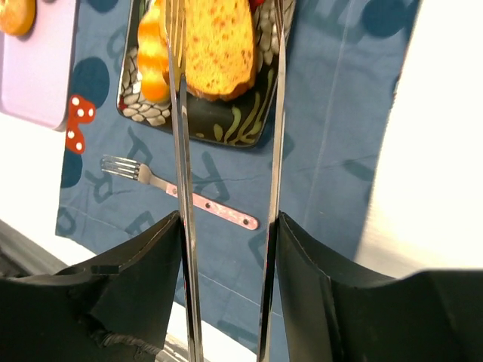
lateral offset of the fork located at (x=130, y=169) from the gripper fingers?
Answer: left 136mm
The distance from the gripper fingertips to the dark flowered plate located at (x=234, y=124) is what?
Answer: 153mm
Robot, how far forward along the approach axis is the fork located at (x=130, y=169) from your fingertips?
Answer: 168mm
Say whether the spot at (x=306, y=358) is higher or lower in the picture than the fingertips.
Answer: lower
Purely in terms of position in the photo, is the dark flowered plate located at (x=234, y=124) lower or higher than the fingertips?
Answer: higher
